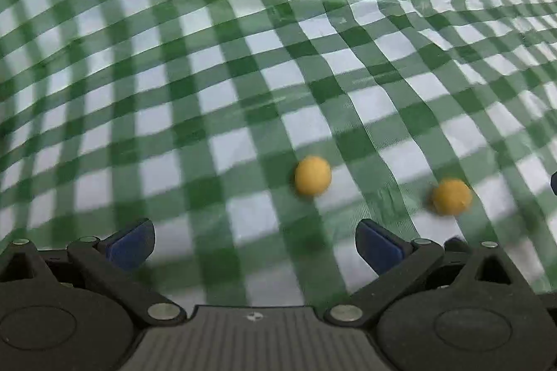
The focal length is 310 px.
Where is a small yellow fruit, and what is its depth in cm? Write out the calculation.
Location: (312, 171)
Opposite edges: (312, 156), (312, 195)
Size in pixels = 195 − 156 = 39 px
Real size ≈ 2.7 cm
Depth = focal length × real size ÷ size in pixels = 310 × 2.7 ÷ 39 = 21.5 cm
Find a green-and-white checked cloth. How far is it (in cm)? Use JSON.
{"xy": [151, 40], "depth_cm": 32.5}
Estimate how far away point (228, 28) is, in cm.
32.0
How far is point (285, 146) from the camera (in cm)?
23.6
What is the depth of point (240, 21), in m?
0.321
